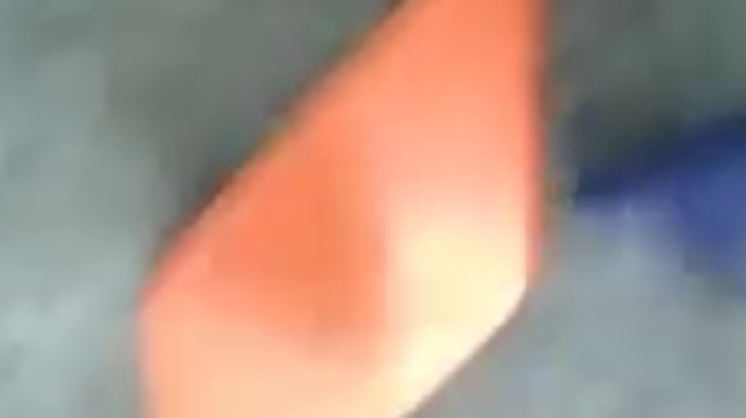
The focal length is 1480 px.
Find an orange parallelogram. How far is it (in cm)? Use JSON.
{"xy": [369, 248], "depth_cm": 13.3}
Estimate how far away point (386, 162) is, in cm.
13.0
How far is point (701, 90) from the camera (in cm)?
13.5
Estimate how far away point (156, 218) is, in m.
0.13
